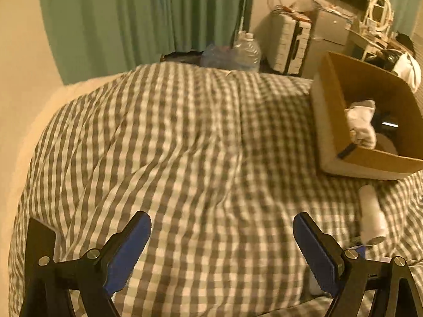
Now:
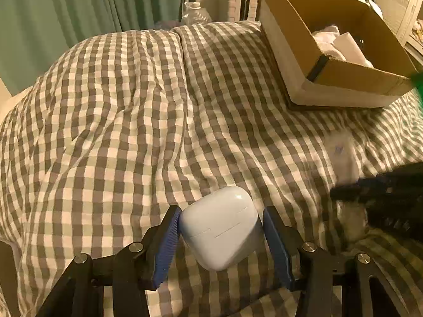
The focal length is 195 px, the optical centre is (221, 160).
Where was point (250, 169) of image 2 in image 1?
[278, 219]
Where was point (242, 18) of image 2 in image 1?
[290, 57]
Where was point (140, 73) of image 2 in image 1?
[205, 121]
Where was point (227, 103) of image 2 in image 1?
[270, 161]
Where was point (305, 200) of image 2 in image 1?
hidden
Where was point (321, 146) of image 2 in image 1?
[336, 210]
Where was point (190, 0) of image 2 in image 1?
[244, 29]
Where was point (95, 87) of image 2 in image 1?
[164, 122]
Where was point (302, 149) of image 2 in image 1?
[321, 211]
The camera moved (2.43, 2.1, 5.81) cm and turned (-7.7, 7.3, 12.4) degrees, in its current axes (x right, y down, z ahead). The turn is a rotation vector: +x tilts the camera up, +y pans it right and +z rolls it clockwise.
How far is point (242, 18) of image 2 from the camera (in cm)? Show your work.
Same point in image 1: (290, 57)
Lens distortion: too large to triangulate
Depth ~ 140.9 cm
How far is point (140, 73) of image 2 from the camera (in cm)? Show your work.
Same point in image 1: (205, 121)
Lens distortion: too large to triangulate
Depth ~ 20.3 cm
